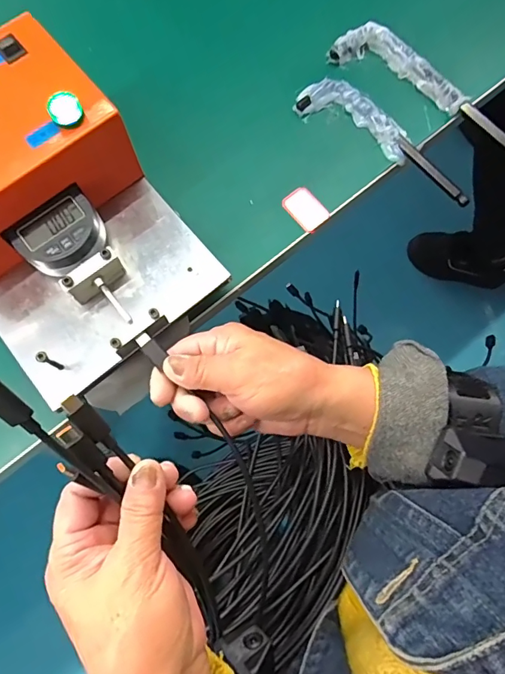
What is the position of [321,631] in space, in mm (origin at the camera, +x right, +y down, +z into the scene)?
(42, 178, 275)

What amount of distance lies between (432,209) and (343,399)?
907 millimetres

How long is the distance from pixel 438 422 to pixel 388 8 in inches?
41.01

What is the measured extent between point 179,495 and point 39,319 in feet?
0.530

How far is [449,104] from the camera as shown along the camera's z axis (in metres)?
0.378

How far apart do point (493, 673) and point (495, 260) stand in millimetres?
1069

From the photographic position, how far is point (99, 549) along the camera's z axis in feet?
0.726

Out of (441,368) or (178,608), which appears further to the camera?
(441,368)

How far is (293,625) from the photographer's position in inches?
12.61

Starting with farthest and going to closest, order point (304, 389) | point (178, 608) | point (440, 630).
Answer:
point (304, 389) → point (178, 608) → point (440, 630)

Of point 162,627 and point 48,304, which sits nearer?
point 162,627

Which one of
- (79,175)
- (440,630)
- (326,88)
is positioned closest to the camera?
(440,630)

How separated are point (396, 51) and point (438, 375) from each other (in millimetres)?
286

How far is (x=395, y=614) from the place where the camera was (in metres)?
0.200

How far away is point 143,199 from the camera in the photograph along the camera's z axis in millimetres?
335

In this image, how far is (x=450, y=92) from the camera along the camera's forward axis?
1.227 feet

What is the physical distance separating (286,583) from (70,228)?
28.9cm

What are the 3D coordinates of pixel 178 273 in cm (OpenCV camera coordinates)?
(-5.3, -4.5, 32.0)

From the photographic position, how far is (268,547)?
335mm

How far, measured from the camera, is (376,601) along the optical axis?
0.729 ft

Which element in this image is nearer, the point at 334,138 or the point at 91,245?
the point at 91,245

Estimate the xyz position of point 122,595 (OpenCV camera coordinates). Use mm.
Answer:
(-57, 112, 197)

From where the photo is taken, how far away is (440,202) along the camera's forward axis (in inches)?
40.05
